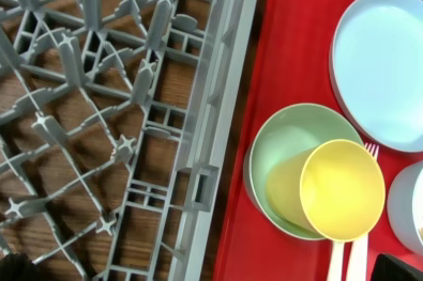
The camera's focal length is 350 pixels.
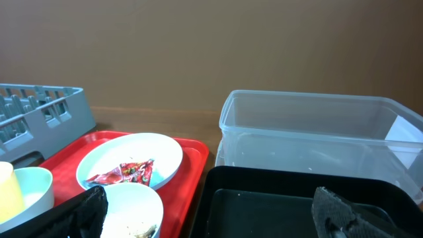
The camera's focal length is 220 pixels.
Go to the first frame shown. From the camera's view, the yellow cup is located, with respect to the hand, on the right.
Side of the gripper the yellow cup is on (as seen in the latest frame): left
